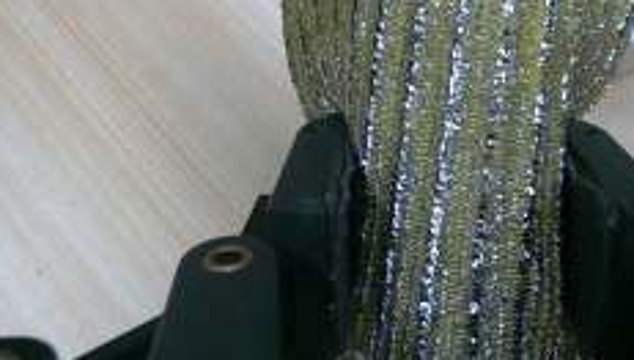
pixel x=311, y=188 depth from viewpoint - 7.9 centimeters
measured distance pixel x=75, y=226 to the gold-and-silver ribbed sponge cloth located at x=473, y=72 - 15.1 centimeters
camera range to pixel x=39, y=103 - 20.4 centimeters
the gold-and-silver ribbed sponge cloth located at x=473, y=72 range from camera - 7.6 centimeters
greater camera distance (pixel x=223, y=114, pixel x=618, y=160) - Pixel x=223, y=114
sensor-to-pixel x=226, y=125 distance - 19.9 centimeters
